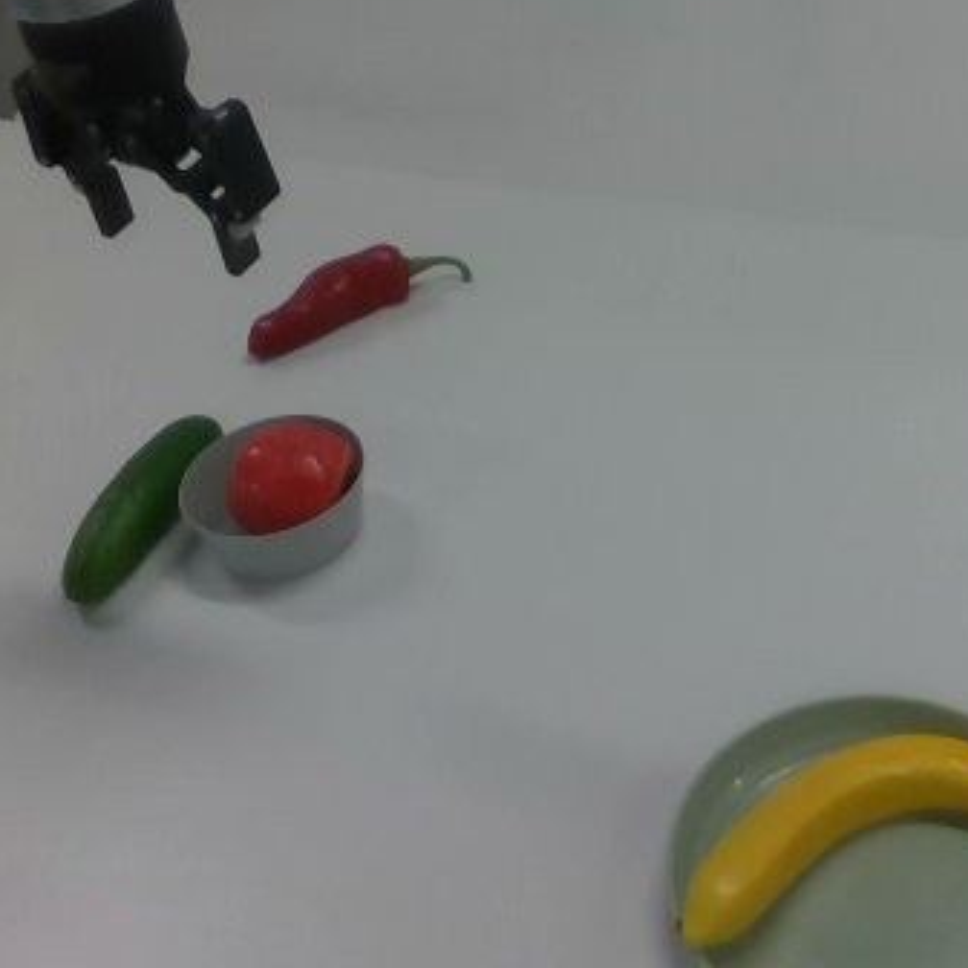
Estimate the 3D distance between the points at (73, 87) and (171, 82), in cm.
4.8
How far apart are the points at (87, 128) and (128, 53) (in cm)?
7.2
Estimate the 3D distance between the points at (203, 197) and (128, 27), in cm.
10.2
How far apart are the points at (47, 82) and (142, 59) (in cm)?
5.2
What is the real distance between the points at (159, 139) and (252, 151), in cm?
4.8
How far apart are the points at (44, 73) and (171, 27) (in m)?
0.066
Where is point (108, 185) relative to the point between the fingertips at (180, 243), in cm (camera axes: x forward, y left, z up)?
0.3, 4.1, 3.2
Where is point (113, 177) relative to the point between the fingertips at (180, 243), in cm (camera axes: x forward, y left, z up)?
0.5, 3.8, 3.7
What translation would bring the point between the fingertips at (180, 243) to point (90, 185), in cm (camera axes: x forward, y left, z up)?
-0.7, 4.8, 3.2
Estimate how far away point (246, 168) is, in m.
0.888
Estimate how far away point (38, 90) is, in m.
0.928
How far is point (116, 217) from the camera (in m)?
0.982
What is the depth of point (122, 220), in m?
0.986
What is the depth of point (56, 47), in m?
0.846
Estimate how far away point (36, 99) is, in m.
0.929
